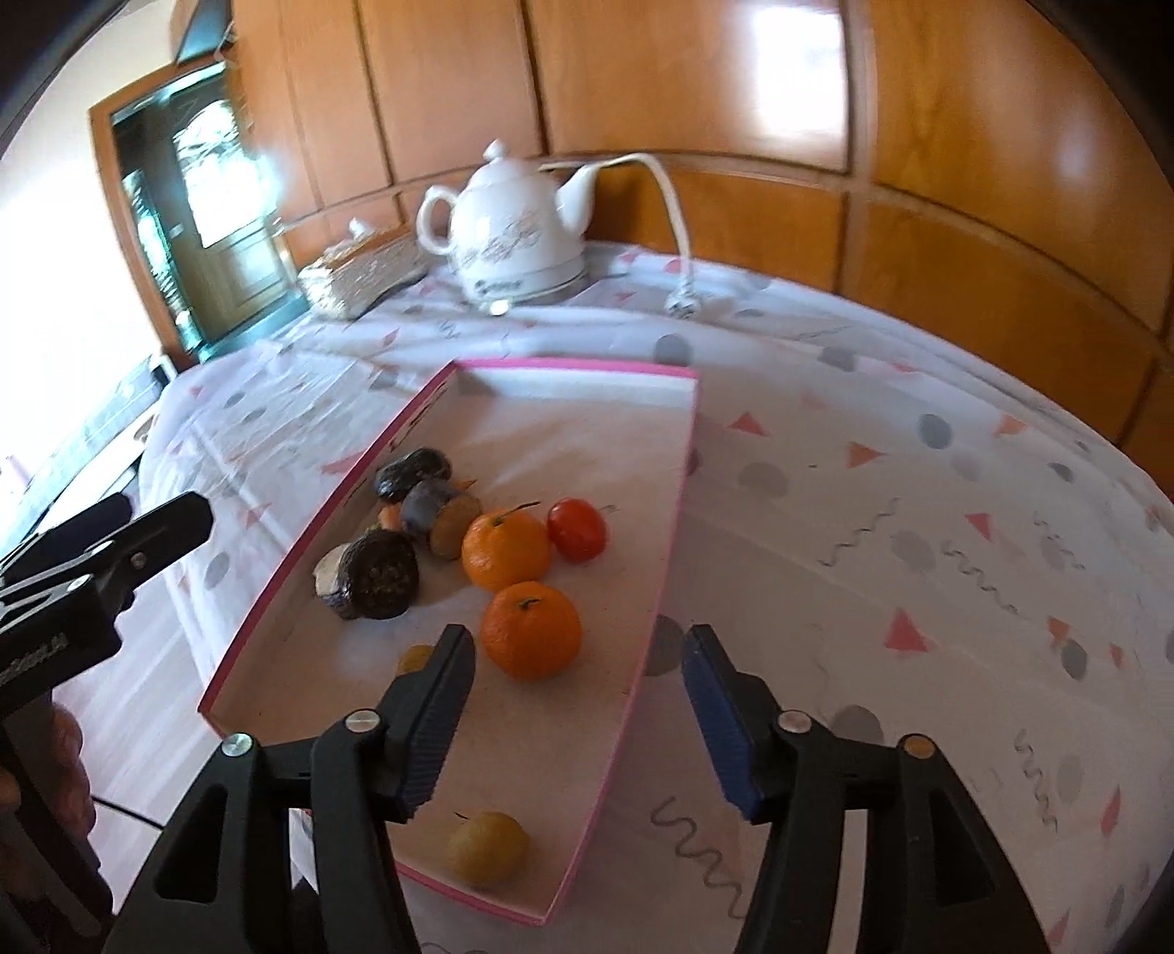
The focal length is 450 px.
### The location of the white floral kettle at column 511, row 246: how do I move the red tomato at column 577, row 528 there, using the camera's left/right, up/down and forward/back? [cm] Use signs: + is left and up and forward. Return JSON.
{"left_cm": 6.7, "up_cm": 28.0, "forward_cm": 19.9}

### In terms of width, is the red tomato at column 577, row 528 smaller than 1 cm? Return JSON.
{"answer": false}

### Toward the pink tray at column 601, row 432, how far does the red tomato at column 577, row 528 need to go in each camera direction: left/right, up/down, forward/back? [cm] Count left and up and forward as positive. Return JSON.
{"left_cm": -1.6, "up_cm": 5.8, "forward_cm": 8.0}

